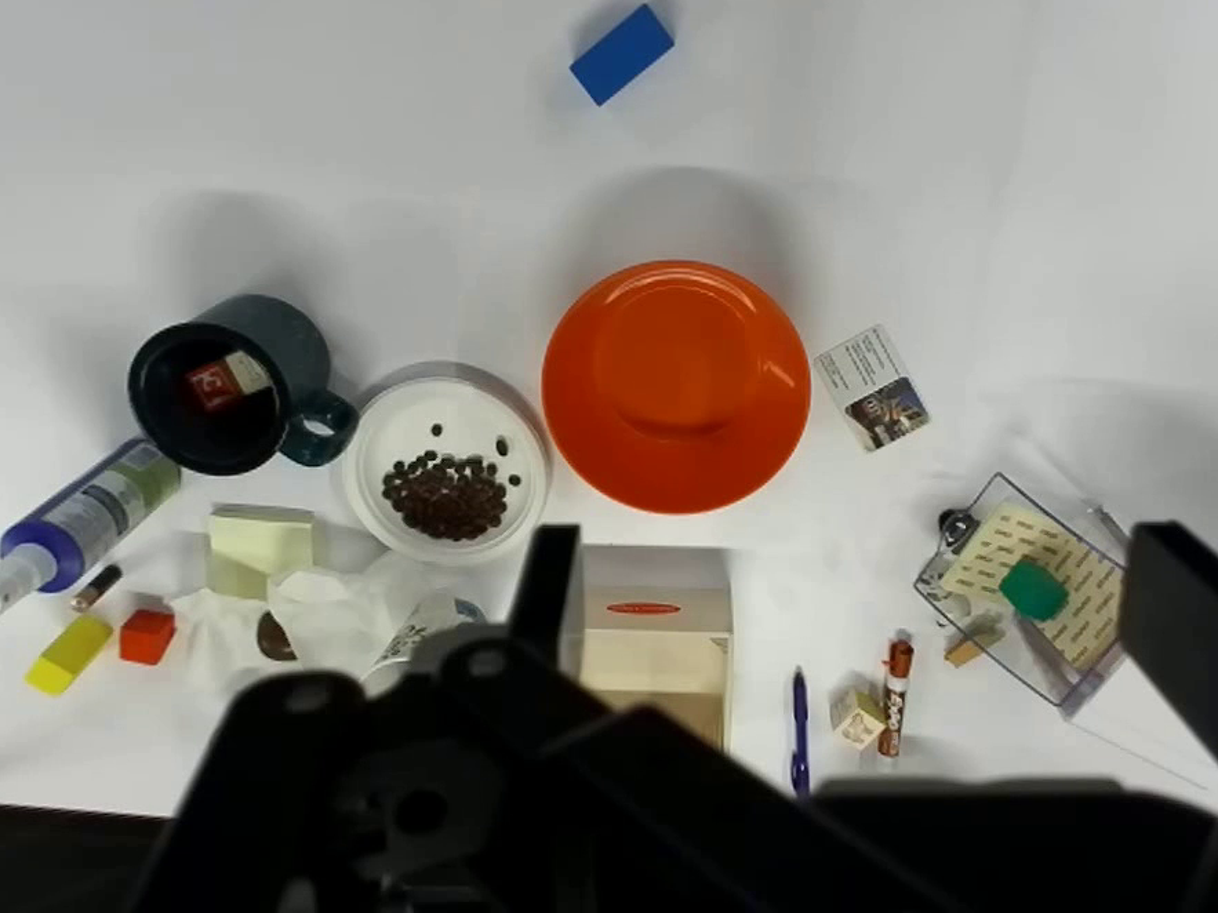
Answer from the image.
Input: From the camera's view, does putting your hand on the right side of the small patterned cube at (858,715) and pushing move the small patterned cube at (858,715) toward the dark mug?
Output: yes
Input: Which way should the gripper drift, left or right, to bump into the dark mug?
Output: left
